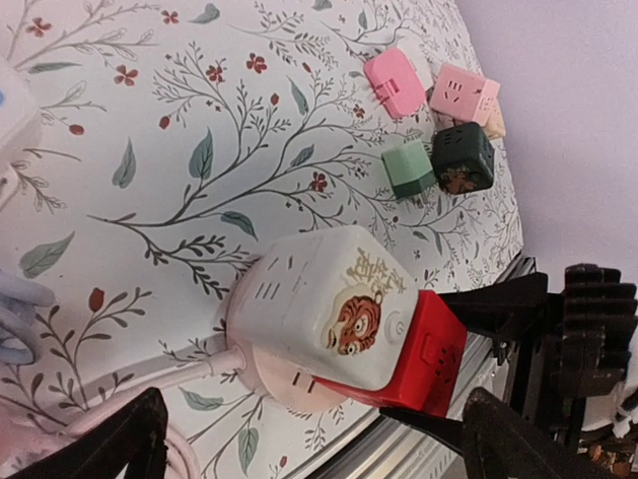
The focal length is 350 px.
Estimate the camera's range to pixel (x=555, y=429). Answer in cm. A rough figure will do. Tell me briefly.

About 12 cm.

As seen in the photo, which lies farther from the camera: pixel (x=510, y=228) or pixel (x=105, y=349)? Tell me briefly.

Pixel (x=510, y=228), it's more distant.

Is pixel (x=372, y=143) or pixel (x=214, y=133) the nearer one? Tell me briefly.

That would be pixel (x=214, y=133).

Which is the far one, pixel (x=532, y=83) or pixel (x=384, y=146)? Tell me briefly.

Pixel (x=532, y=83) is farther.

